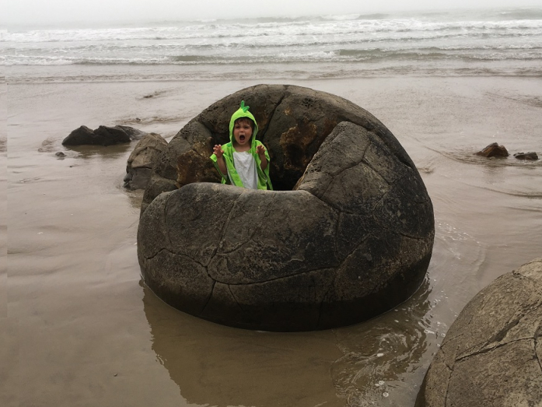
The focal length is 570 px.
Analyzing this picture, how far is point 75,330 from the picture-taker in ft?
12.6

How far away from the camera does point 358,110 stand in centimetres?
436

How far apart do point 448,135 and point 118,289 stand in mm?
6090

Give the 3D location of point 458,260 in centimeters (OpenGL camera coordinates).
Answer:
(158, -48, -484)

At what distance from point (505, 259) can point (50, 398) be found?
366 centimetres

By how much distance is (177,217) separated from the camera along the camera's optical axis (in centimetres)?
386

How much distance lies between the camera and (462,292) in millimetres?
4326

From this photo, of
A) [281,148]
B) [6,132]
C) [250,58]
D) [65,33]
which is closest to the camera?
[281,148]

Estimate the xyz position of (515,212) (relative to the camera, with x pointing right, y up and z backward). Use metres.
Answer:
(2.48, -0.09, -5.83)

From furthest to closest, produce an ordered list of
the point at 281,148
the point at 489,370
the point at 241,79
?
the point at 241,79, the point at 281,148, the point at 489,370

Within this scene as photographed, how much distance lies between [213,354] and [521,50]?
18.0 metres

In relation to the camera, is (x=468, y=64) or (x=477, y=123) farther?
(x=468, y=64)

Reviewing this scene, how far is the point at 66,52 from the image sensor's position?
865 inches

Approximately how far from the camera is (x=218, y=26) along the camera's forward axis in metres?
31.3

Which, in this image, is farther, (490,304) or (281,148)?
(281,148)

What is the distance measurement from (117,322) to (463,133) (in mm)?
6590

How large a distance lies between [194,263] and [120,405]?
3.25ft

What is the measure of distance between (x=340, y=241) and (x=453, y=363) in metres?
1.20

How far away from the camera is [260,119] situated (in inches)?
188

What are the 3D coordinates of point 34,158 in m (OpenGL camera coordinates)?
(-3.20, 0.61, -7.77)

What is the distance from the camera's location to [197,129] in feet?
15.6

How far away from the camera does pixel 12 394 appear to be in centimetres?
317

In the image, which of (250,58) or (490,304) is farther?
(250,58)
